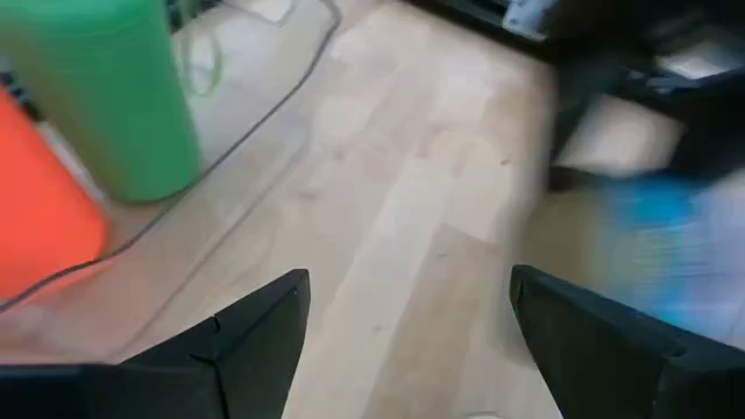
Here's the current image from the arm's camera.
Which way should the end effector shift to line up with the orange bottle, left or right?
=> left
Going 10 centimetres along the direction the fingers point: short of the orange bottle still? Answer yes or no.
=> No.
